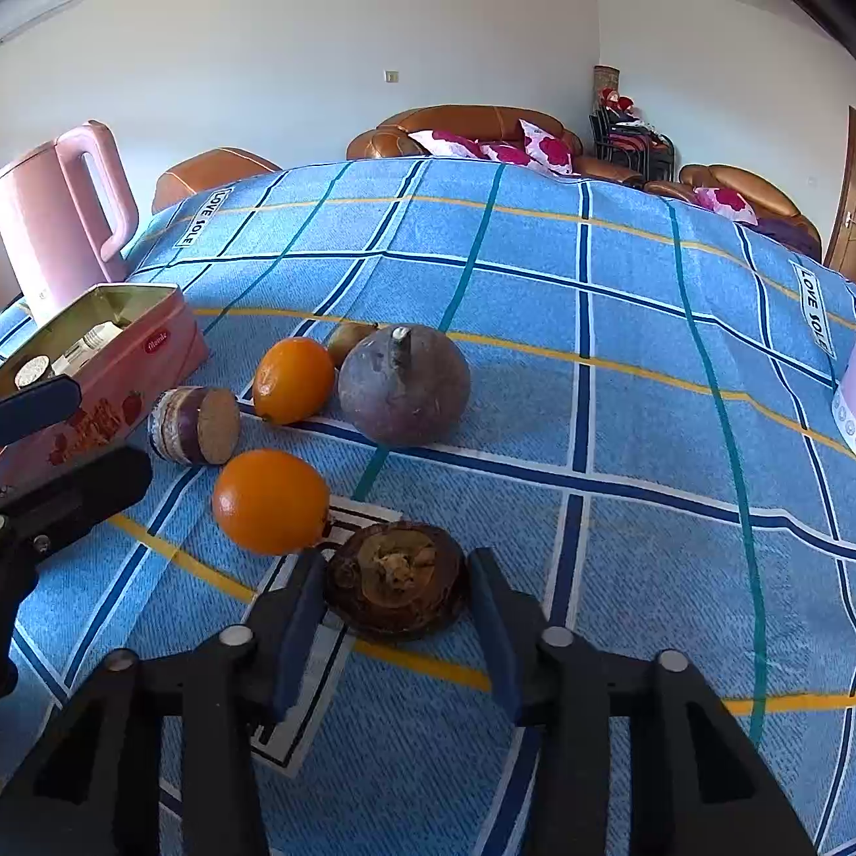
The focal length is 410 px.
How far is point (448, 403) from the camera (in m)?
0.139
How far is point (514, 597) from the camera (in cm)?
9.0
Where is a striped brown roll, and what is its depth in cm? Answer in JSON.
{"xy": [197, 425], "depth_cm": 14.4}
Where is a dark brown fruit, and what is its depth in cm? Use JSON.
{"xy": [398, 580], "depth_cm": 10.3}
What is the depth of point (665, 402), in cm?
16.2
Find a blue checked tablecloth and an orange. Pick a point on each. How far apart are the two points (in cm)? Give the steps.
Blue checked tablecloth: at (619, 422), depth ≈ 15.7 cm
Orange: at (271, 501), depth ≈ 12.0 cm
Difference in the image plane ≈ 13.9 cm
Depth difference = 15.7 - 12.0 = 3.7 cm
Straight-line distance = √(difference in the image plane² + depth difference²) = √(13.9² + 3.7²) = 14.4 cm
